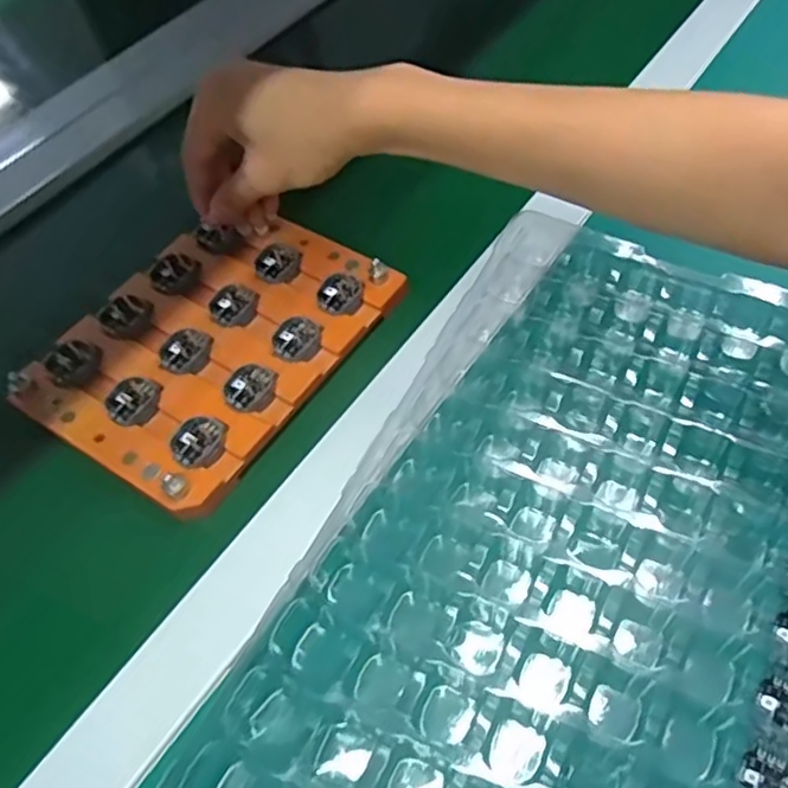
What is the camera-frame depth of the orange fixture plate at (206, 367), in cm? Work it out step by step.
Edge pixels: (301, 226), (94, 460)
Real size across the view ≈ 18.3 cm
Size in the image = √((301 − 94)² + (460 − 226)²) = 312 px
Focal length ≈ 720 px
Depth = focal length × real size / size in the image = 720 × 18.3 / 312 = 42.2 cm
